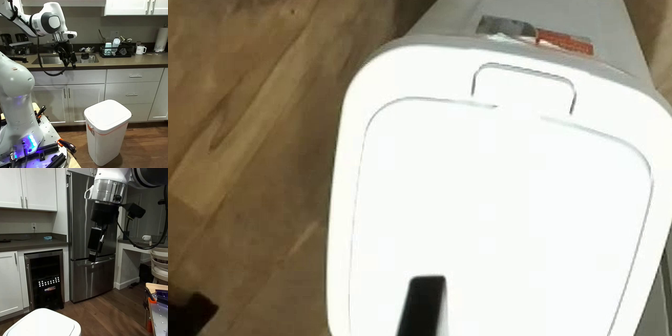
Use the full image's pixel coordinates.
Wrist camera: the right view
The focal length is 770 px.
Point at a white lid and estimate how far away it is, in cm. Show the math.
Position in the image: (500, 239)
Endpoints: (332, 194), (659, 250)
Span in pixels = √((659 - 332)² + (250 - 194)²) = 332 px
Actual span ≈ 31.2 cm
Depth = focal length · actual span / span in pixels = 770 · 31.2 / 332 = 72.4 cm
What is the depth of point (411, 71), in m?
0.646
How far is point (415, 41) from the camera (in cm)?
64.6
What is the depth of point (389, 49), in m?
0.649
